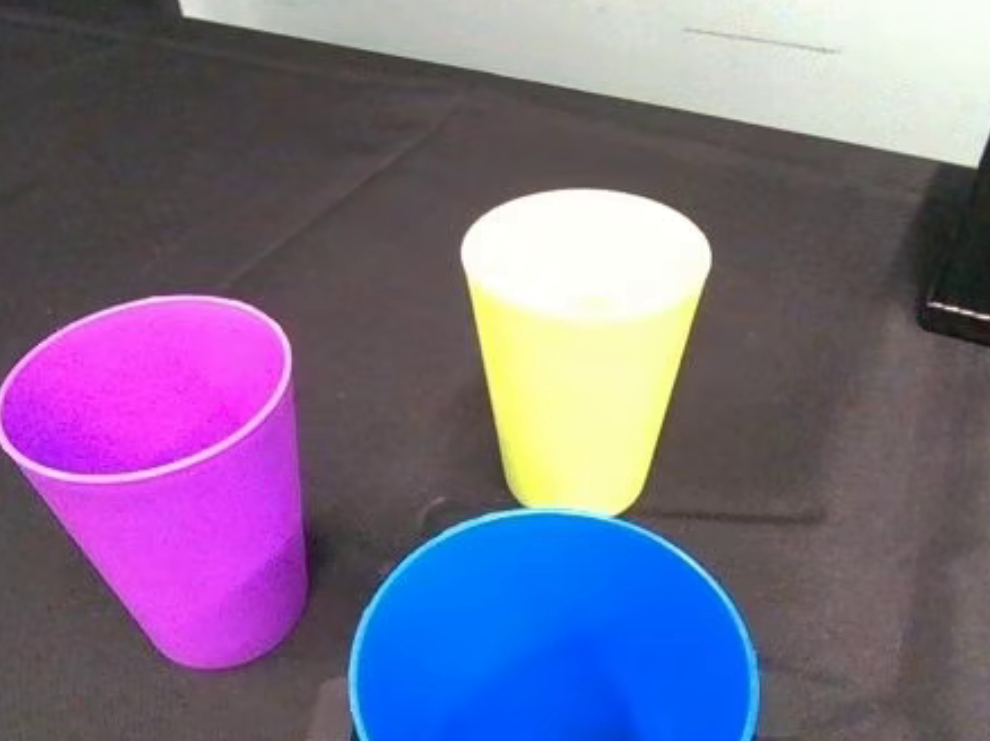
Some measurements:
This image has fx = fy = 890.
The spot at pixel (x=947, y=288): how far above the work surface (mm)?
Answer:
Roughly 19 mm.
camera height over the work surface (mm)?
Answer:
Roughly 204 mm.
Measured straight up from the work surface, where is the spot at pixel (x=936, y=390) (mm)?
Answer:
Roughly 0 mm.
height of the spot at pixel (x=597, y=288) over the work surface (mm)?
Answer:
Roughly 57 mm.
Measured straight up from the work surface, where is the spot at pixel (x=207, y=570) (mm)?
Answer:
Roughly 47 mm.
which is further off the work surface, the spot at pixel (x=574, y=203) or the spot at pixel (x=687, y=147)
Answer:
The spot at pixel (x=574, y=203).
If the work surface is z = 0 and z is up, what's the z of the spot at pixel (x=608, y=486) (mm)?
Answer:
Roughly 18 mm.
